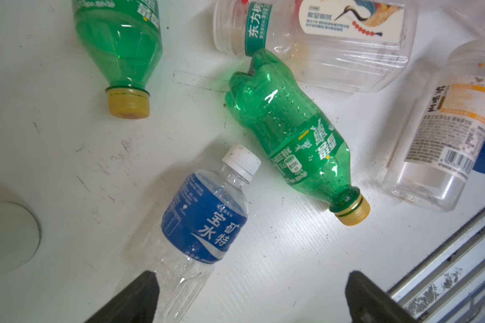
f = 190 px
Prompt: If you edit the photo so the white cap at pixel column 241, row 159 and the green yellow-capped plastic bottle at pixel column 117, row 25 trade places, would the white cap at pixel column 241, row 159 then be on the right or left of the green yellow-capped plastic bottle at pixel column 117, row 25?
Response: left

Prompt: Seen from the wrist camera, if the gripper carried a box over to the yellow cap at pixel column 129, row 102, which way would the gripper move, right or left?
Response: left

Prompt: If crop_x is updated from the white cap at pixel column 241, row 159's center x to the yellow cap at pixel column 129, row 102's center x, does the crop move toward the right or left?
Response: left

Prompt: Sorting by position in the frame with the lowest in the image listed first, which of the white cap at pixel column 241, row 159 or the green yellow-capped plastic bottle at pixel column 117, row 25 comes first?
Response: the white cap

